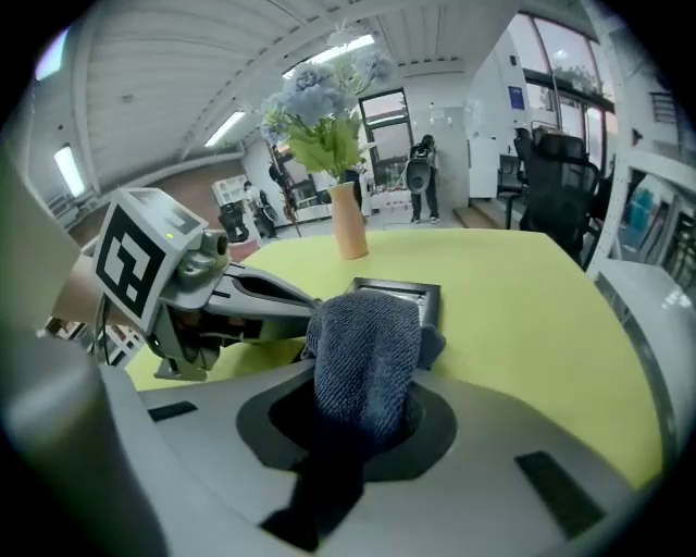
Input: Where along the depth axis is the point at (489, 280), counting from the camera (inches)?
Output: The camera is 7.2 in from the point at (489, 280).
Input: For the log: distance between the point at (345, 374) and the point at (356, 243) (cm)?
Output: Around 23.8 cm, point to point.
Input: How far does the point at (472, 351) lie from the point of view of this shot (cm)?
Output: 12.2 cm from the camera.
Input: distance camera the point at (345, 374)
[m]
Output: The camera is 0.072 m from the point at (345, 374).
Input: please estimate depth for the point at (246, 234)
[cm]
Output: It's roughly 319.7 cm from the lens.
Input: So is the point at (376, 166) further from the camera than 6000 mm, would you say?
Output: no
